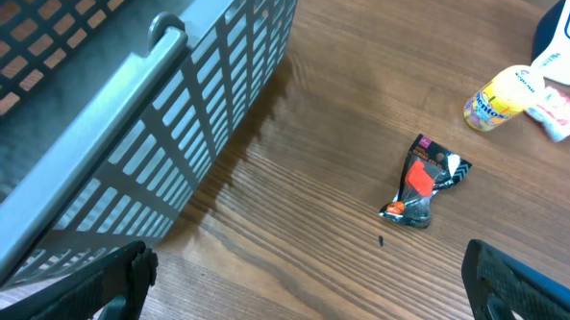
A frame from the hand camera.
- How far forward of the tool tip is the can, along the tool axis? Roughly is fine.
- Close to 31 centimetres.
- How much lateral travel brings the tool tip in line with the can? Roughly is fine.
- Estimate: 26 centimetres right.
